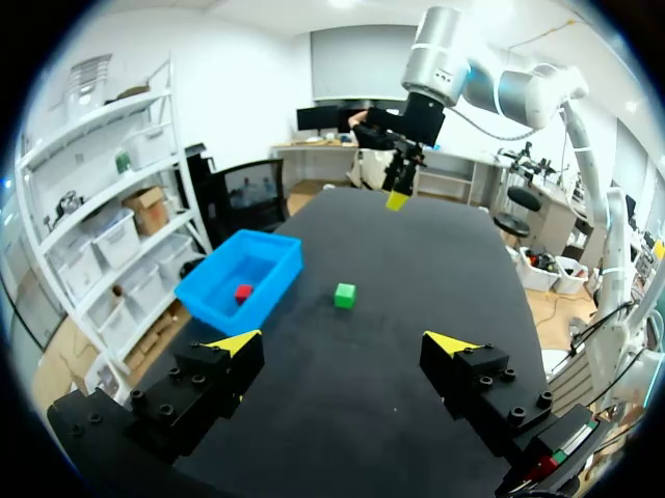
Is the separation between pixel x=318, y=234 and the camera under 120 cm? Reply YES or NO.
YES
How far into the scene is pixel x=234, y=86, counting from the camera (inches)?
Approximately 63.0 in.
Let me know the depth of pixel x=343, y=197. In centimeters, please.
Pixel x=343, y=197 sits about 82.8 cm away.
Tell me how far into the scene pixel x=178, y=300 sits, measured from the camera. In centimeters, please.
Its depth is about 130.6 cm.
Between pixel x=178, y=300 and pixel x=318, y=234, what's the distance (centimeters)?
About 143.9 cm, straight-line.
